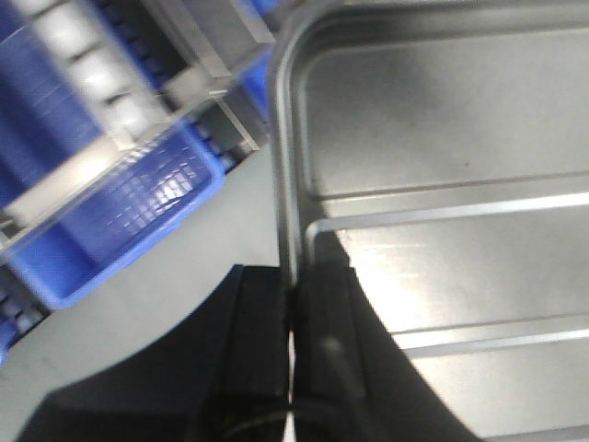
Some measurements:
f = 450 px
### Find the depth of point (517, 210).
13.3 cm

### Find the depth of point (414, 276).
13.9 cm

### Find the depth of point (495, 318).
14.3 cm

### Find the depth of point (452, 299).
14.2 cm

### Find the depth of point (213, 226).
98.7 cm

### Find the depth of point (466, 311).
14.3 cm

